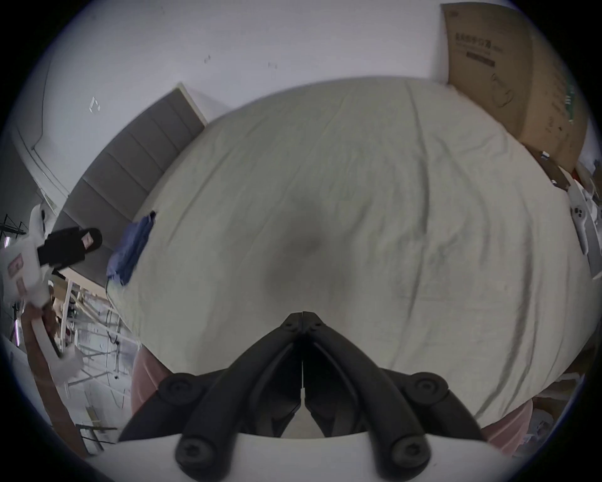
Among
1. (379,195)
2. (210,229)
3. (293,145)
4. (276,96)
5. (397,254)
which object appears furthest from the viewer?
(276,96)

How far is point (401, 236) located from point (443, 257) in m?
0.062

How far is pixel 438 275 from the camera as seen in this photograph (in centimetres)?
16.5

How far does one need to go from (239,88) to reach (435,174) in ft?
3.606

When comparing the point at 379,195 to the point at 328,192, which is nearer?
the point at 379,195

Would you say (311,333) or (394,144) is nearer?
(311,333)

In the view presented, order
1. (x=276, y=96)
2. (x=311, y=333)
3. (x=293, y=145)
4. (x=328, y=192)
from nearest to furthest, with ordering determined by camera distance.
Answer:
(x=311, y=333)
(x=328, y=192)
(x=293, y=145)
(x=276, y=96)

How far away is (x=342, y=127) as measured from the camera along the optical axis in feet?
1.203

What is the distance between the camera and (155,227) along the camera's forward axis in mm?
428

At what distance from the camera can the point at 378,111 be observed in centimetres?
37.4

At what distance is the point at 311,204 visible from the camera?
0.885 ft

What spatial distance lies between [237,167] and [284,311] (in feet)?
1.211

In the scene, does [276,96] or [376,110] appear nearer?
[376,110]

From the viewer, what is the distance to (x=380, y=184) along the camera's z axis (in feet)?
0.822

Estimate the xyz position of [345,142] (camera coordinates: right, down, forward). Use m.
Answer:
(0.092, -0.206, 0.329)

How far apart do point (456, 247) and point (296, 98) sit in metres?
0.797

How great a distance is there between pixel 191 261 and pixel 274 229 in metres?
0.177

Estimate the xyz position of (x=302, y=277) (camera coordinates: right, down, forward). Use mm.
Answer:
(1, 45, 216)

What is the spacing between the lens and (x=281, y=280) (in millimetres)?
222

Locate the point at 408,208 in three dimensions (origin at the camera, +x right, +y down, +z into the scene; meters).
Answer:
(0.150, -0.046, 0.217)

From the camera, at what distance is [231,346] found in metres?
0.193

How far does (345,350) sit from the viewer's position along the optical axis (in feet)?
0.212

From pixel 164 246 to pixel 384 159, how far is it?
0.517 meters
